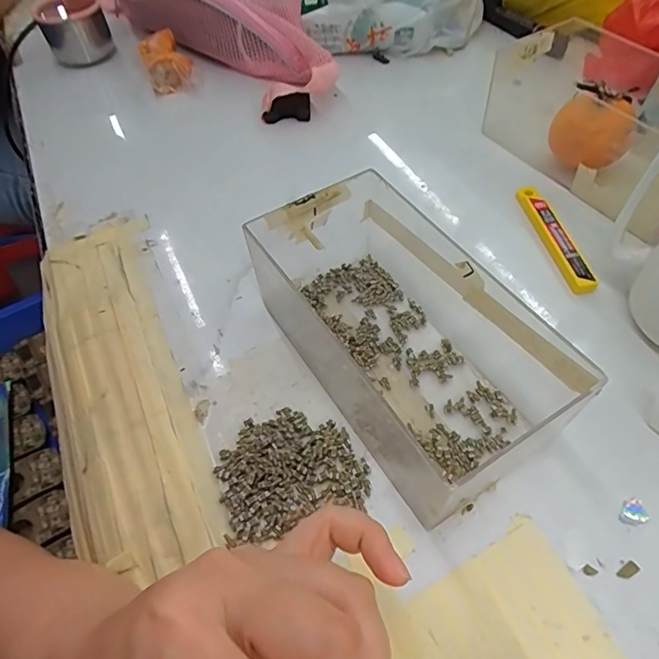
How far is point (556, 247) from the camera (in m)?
0.352
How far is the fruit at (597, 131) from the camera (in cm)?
38.1
